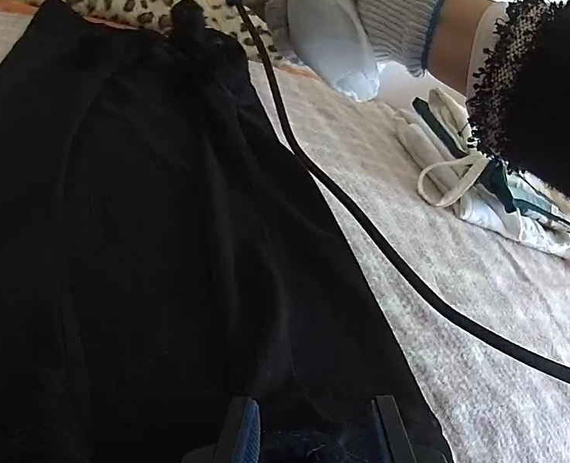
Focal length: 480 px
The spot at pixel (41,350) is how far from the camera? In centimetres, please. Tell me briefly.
Roughly 16cm.
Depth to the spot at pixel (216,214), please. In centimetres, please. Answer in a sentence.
The depth is 27cm.
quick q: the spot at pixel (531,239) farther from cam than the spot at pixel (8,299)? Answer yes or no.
Yes
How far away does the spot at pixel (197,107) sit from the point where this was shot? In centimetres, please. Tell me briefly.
About 38cm from the camera.
